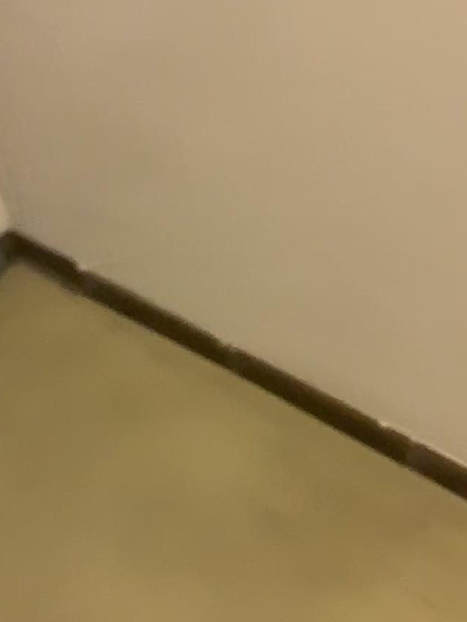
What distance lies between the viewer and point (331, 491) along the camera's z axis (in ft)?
4.59

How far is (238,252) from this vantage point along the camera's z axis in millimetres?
1301

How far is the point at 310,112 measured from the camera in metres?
1.06

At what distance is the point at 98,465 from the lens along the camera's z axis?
57.0 inches

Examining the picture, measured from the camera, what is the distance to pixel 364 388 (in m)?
1.36

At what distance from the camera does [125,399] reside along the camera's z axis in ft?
4.93

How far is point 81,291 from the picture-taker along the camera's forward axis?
5.22ft

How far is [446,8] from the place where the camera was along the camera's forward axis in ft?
2.89

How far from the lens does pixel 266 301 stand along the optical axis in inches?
53.0
